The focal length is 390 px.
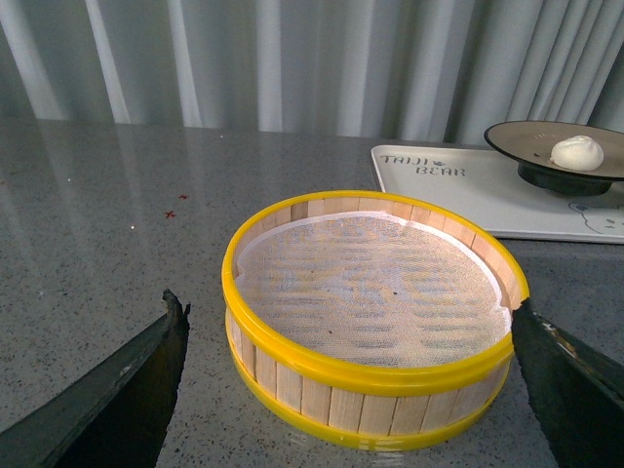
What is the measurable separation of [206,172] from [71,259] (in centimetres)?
24.0

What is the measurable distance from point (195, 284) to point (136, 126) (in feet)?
1.685

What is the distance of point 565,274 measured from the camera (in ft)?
1.313

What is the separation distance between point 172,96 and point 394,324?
647mm

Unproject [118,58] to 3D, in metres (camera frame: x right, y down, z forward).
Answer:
(-0.338, -0.317, 0.674)

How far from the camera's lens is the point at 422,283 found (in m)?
0.327

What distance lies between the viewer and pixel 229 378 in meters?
0.272

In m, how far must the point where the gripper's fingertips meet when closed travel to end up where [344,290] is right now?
0.219

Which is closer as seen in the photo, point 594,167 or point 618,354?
point 618,354

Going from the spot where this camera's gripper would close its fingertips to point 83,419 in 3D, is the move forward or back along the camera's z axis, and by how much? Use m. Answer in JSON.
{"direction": "back", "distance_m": 0.040}

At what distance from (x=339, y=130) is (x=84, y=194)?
0.459m

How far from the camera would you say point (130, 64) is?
2.264 feet

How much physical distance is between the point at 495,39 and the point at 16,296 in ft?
2.451

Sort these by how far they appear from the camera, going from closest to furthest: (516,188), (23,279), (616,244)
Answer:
(23,279) < (616,244) < (516,188)

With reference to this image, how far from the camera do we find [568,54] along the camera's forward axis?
63.8 centimetres

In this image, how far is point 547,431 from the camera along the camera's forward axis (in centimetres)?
8.7

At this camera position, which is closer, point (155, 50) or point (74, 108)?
point (155, 50)

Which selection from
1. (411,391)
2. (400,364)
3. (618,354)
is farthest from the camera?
(618,354)

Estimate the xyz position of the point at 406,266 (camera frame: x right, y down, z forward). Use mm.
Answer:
(84, 24, 347)

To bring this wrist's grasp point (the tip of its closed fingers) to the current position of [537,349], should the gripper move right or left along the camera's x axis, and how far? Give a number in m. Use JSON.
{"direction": "right", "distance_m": 0.043}

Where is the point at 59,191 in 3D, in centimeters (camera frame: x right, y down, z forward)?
(-32.6, -6.3, 49.9)

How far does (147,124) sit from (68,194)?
317mm

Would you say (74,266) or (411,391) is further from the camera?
(74,266)

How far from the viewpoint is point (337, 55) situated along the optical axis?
2.228 feet

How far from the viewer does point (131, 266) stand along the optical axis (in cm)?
37.4

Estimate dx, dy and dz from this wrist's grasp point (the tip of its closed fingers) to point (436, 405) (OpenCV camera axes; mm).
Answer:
(59, 69, 109)

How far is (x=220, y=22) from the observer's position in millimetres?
661
